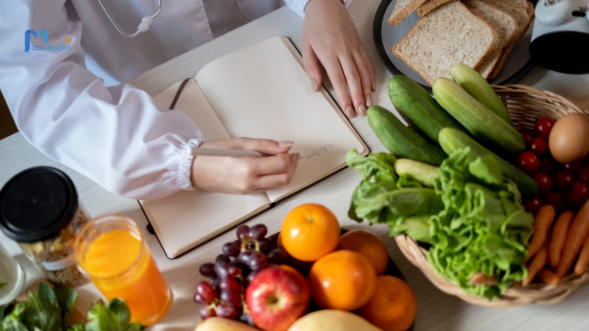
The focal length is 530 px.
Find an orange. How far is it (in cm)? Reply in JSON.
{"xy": [342, 280], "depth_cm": 50.9}
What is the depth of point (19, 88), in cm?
72.0
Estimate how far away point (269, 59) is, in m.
0.824
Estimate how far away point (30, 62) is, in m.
0.718
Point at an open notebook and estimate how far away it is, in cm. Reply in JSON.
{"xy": [251, 113], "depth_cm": 77.5}
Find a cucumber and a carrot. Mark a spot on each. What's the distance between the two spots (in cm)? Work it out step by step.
Cucumber: pixel (479, 150), depth ≈ 53.2 cm
Carrot: pixel (559, 236), depth ≈ 51.8 cm
Difference across the image ≈ 11.4 cm
Depth difference = 53.2 − 51.8 = 1.4 cm
Total distance = √(difference across the image² + depth difference²) = √(11.4² + 1.4²) = 11.5 cm
